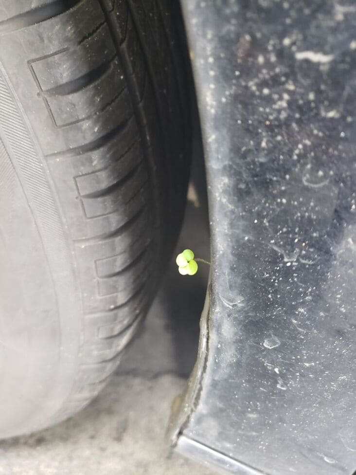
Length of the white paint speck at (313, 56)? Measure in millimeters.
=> 15 millimeters
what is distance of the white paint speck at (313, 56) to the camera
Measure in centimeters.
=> 27.6 centimeters
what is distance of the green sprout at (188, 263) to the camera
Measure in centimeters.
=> 38.5 centimeters
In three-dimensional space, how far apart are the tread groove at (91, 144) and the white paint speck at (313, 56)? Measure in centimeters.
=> 13.9 centimeters
